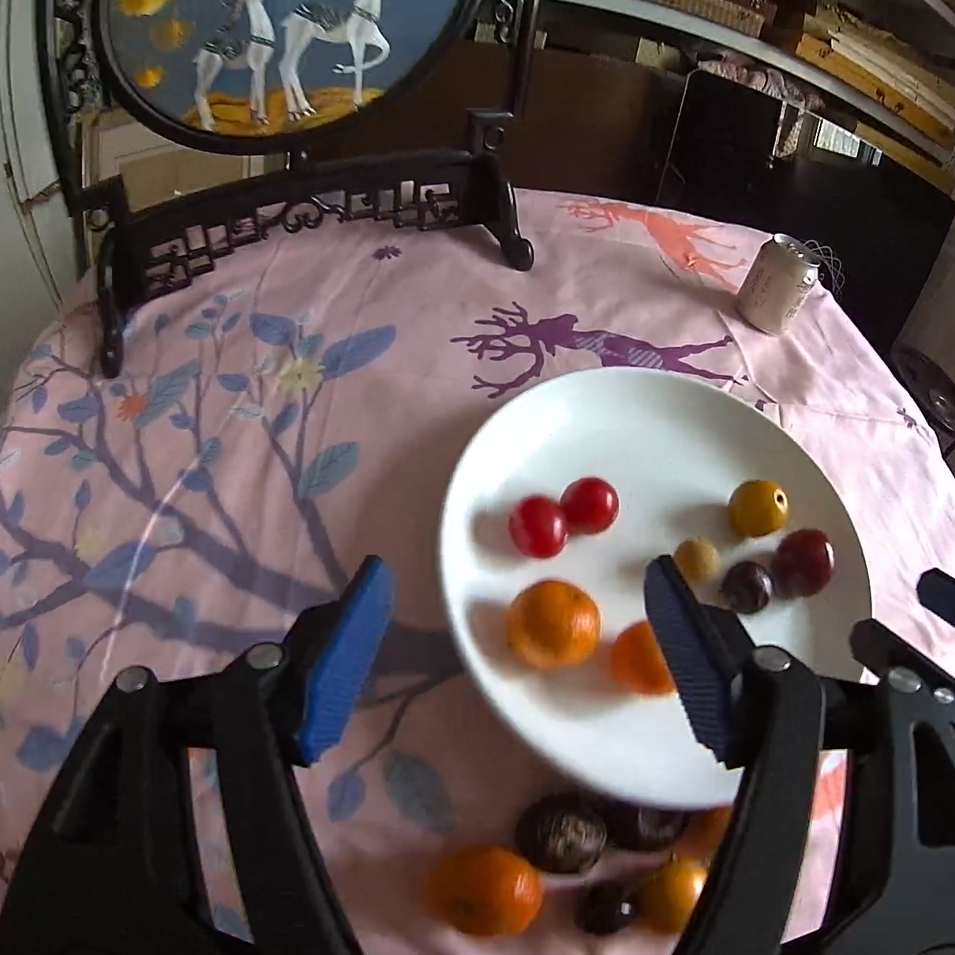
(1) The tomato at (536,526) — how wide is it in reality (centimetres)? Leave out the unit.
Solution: 2.7
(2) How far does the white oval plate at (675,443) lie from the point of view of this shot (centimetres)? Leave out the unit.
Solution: 30.2
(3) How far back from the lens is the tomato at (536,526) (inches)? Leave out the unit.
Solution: 9.0
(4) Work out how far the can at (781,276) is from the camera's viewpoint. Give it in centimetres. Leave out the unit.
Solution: 38.7
